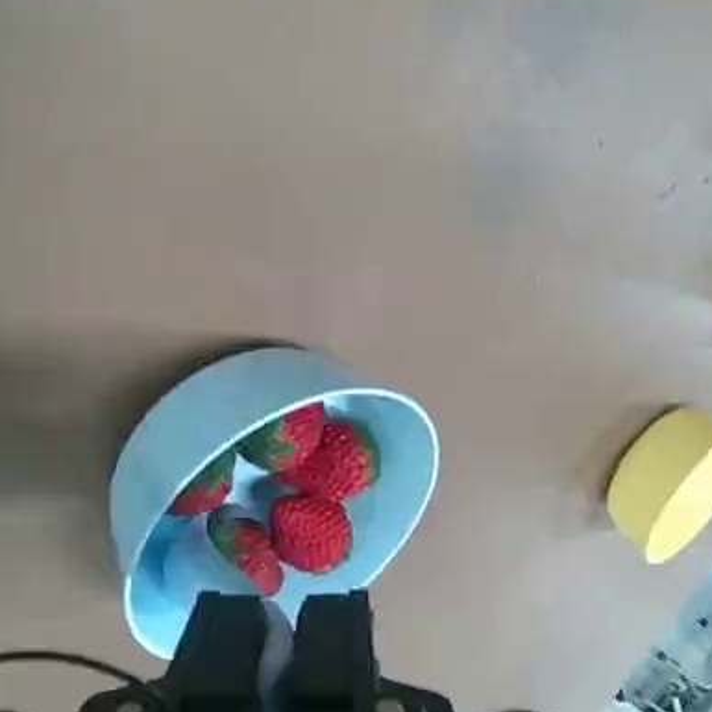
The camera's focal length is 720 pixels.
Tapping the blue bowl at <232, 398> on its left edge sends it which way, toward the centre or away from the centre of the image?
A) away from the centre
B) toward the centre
B)

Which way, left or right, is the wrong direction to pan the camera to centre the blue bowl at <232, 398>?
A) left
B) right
B)

